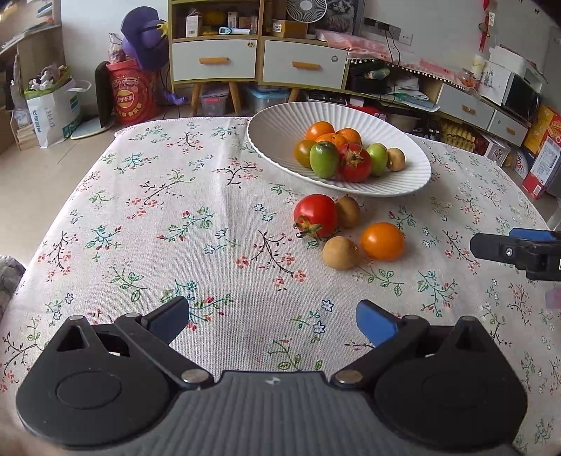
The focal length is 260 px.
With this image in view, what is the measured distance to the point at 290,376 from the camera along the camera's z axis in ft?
0.204

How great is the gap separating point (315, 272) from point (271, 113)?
0.212m

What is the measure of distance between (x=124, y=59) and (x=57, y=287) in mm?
1263

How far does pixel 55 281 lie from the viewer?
0.164 m

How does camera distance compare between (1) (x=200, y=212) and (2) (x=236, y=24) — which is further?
(2) (x=236, y=24)

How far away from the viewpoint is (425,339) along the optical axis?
7.8 centimetres

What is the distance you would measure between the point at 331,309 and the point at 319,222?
0.068m

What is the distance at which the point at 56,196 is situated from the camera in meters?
0.727

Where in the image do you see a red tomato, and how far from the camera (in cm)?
(316, 215), 20.2 cm

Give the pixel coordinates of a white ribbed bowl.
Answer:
[281, 133]

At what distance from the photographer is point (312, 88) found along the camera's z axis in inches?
40.54

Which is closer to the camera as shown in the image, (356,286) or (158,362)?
(158,362)

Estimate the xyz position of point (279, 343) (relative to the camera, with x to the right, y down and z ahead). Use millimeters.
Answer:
(4, 66, 159)

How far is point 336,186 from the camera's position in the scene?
19.9 centimetres

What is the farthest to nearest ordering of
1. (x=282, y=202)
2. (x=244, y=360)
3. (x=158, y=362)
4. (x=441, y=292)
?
(x=282, y=202)
(x=441, y=292)
(x=244, y=360)
(x=158, y=362)

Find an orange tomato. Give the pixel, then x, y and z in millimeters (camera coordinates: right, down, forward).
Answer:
[382, 241], at (87, 1, 195)

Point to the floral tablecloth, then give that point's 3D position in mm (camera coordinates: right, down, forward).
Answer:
[158, 218], at (-104, -20, 222)

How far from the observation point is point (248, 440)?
0.040 meters

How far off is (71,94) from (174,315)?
1517mm

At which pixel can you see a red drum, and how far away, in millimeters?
(132,93), 963 millimeters

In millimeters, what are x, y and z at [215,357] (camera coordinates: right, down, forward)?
(-36, 73, 148)

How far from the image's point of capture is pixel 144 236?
20.7 cm
